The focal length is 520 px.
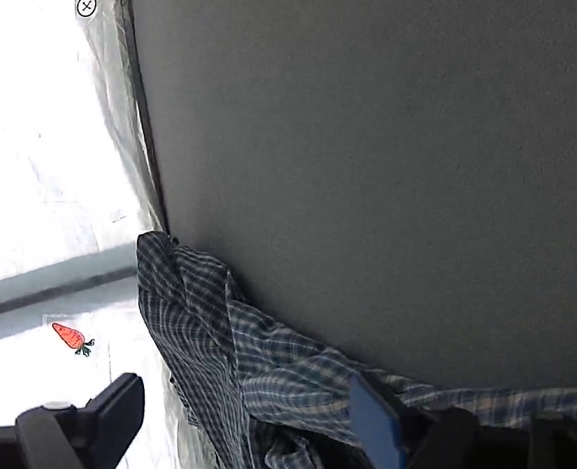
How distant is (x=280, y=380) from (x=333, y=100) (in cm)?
18.2

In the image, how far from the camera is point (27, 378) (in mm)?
645

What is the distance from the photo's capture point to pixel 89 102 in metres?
0.608

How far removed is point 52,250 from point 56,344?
0.450 feet

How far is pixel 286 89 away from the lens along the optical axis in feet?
0.991

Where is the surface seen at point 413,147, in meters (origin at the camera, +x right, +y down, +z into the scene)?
(0.054, -0.037, 0.216)

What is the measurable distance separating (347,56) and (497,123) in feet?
0.306

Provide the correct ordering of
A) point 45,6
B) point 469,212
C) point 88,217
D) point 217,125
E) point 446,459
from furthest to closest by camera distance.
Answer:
point 88,217 → point 45,6 → point 217,125 → point 469,212 → point 446,459

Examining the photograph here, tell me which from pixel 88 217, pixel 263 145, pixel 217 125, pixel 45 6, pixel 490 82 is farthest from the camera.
pixel 88 217

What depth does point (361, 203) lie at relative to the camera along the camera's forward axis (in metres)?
0.263

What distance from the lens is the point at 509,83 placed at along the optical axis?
0.163 meters

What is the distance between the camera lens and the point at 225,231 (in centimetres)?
46.5

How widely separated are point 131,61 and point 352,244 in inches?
18.28

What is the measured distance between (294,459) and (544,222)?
0.257 meters

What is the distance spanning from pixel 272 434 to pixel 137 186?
401 millimetres

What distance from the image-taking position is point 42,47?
56.2 centimetres

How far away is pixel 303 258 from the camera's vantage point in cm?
33.9

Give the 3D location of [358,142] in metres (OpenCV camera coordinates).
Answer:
(0.034, -0.045, 0.251)

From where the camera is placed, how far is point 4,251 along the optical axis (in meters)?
0.590

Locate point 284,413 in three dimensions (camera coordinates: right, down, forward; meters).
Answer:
(-0.002, 0.117, 0.329)

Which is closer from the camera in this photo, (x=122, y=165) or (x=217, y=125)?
(x=217, y=125)

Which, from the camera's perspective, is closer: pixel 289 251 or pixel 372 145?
pixel 372 145

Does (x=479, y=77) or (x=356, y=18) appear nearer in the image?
(x=479, y=77)
